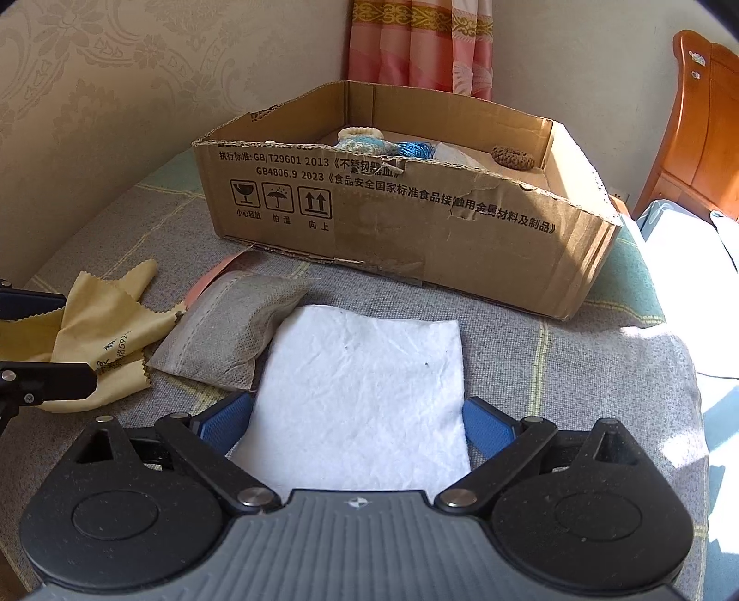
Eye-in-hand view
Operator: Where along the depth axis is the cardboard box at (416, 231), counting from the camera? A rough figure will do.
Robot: about 18 centimetres
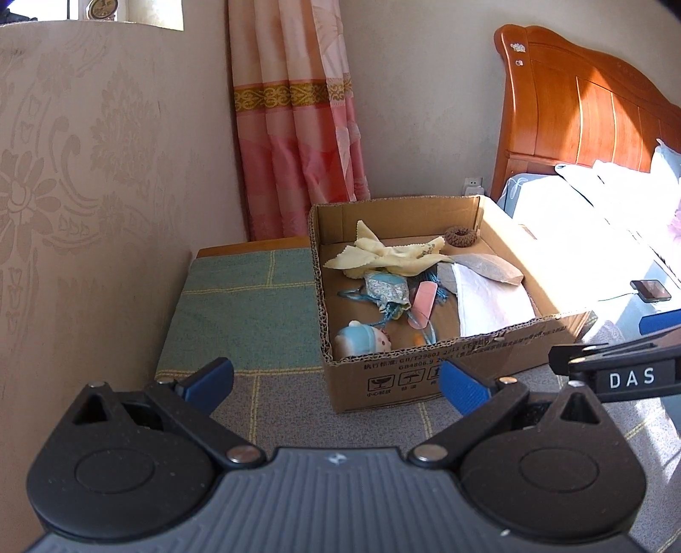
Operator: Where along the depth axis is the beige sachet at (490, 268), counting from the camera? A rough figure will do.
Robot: about 32 centimetres
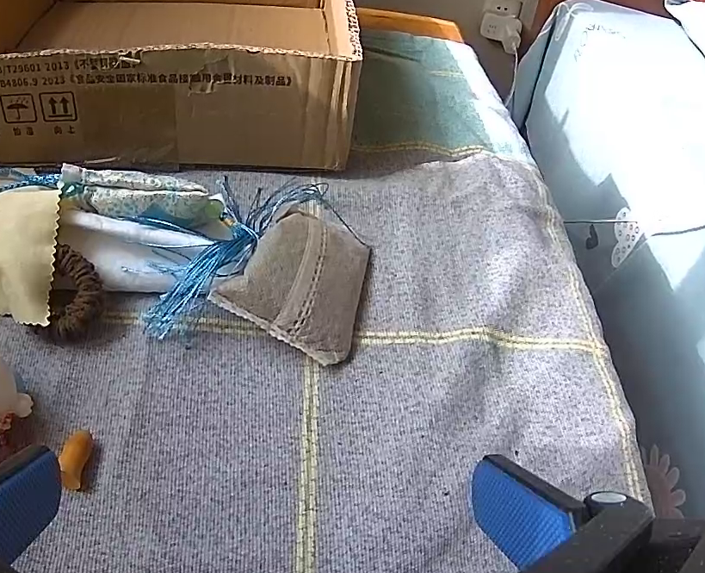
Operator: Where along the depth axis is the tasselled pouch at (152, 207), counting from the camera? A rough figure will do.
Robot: about 28 centimetres
